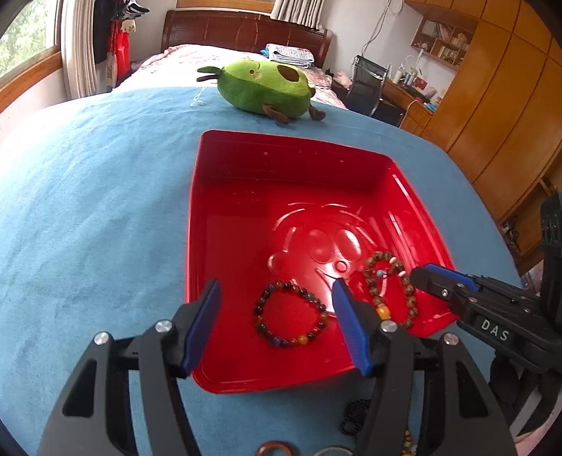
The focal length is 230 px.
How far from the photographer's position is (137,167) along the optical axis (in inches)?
9.41

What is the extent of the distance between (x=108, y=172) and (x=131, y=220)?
99 mm

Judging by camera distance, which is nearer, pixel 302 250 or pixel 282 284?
pixel 282 284

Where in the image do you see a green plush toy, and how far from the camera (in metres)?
(265,87), 0.337 metres

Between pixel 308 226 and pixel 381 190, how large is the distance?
140 millimetres

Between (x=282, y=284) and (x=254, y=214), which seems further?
(x=254, y=214)

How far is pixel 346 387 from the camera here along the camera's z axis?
15.4 cm

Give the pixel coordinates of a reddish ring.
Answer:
(275,452)

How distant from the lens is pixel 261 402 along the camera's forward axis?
0.134 metres

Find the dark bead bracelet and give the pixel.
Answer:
(290, 314)

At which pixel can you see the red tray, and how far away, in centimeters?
(291, 148), 24.9 centimeters

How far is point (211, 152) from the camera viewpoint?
227mm

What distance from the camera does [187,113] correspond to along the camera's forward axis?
0.339m

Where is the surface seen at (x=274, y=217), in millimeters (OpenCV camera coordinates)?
(-7, -12, 246)

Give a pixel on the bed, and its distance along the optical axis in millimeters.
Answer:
(202, 60), 1492 millimeters

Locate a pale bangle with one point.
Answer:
(330, 454)

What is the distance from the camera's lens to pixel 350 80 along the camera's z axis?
206.9cm

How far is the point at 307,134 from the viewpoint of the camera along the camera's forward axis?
37.7 centimetres

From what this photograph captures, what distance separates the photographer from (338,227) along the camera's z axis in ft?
0.857

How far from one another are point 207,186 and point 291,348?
190 millimetres

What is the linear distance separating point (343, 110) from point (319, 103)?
0.069m

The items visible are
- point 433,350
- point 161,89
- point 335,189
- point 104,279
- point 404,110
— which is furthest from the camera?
point 404,110

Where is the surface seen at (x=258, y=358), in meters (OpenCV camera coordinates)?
(-0.017, 0.103, 0.156)
